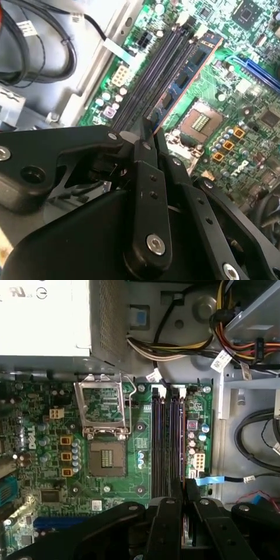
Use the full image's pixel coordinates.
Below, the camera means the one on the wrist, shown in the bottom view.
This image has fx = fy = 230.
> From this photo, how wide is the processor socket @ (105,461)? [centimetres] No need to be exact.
4 centimetres
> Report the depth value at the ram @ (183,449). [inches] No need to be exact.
10 inches
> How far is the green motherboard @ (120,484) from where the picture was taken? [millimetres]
270 millimetres
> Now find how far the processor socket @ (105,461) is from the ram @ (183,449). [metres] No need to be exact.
0.09 metres
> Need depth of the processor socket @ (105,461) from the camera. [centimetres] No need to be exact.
26 centimetres
